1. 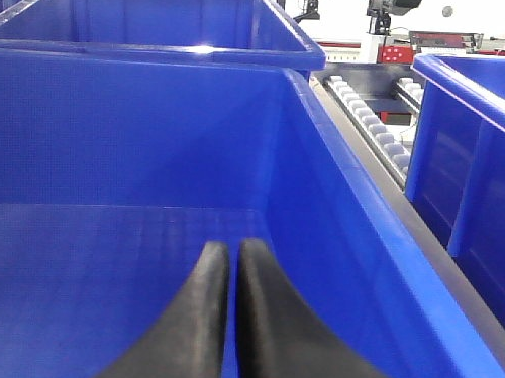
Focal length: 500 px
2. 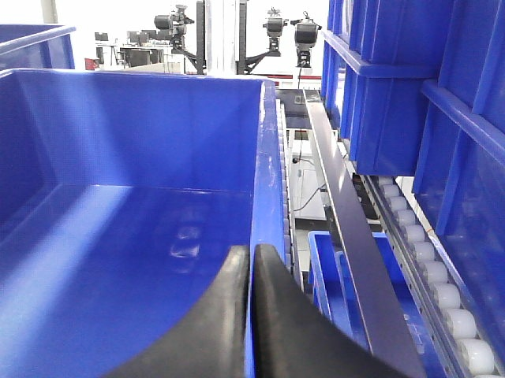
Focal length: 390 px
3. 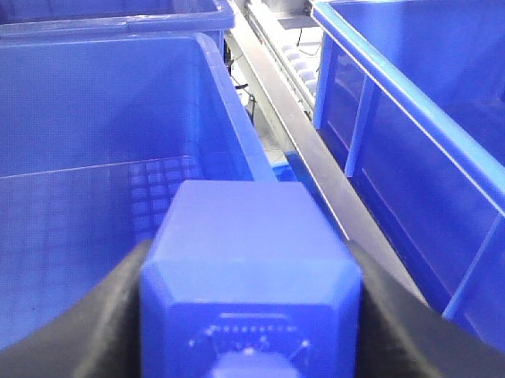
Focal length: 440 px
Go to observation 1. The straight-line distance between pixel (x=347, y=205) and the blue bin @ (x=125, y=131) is 27.1 cm.
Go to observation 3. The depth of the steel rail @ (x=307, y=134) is 57.1 cm.
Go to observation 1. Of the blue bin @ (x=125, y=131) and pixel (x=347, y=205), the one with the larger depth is the blue bin @ (x=125, y=131).
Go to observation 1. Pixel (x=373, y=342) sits 25.1 cm from the camera.
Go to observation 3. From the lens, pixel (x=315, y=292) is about 8.4 cm away.
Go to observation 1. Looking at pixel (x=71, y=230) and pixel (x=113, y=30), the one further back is pixel (x=113, y=30).
